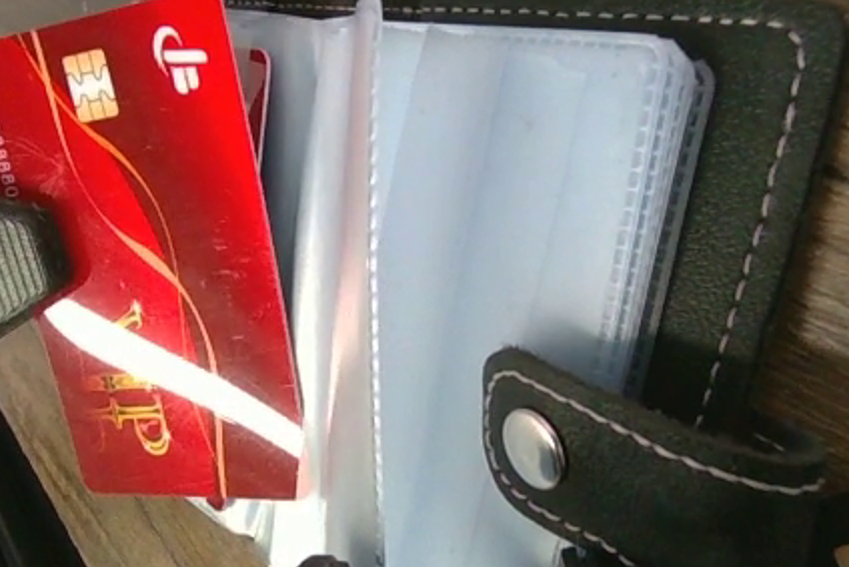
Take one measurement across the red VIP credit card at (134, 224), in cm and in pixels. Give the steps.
True span ≈ 8.5 cm
Endpoints: (83, 18), (203, 496)
Span in the image = √((203 - 83)² + (496 - 18)²) = 493 px
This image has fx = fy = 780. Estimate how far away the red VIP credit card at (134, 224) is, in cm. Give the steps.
Distance = focal length · true span / span in the image = 780 · 8.5 / 493 = 13.4 cm
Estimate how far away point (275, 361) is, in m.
0.133
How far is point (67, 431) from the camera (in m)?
0.238
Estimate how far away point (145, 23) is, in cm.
12.6
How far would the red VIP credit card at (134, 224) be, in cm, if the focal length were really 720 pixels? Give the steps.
Distance = focal length · true span / span in the image = 720 · 8.5 / 493 = 12.4 cm
